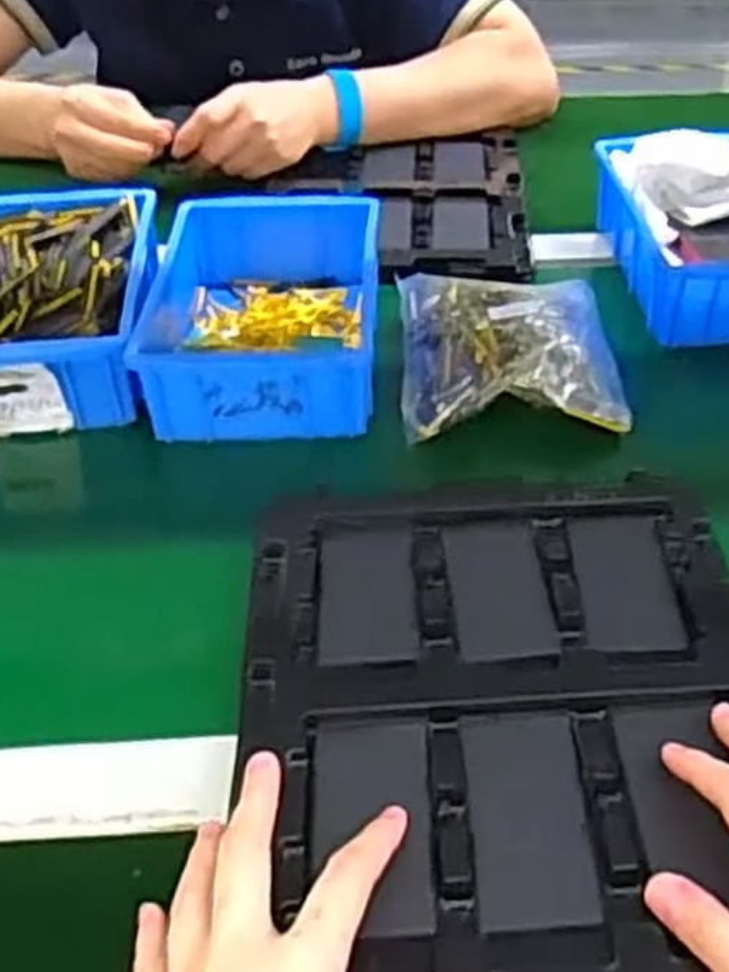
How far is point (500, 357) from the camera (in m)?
0.66
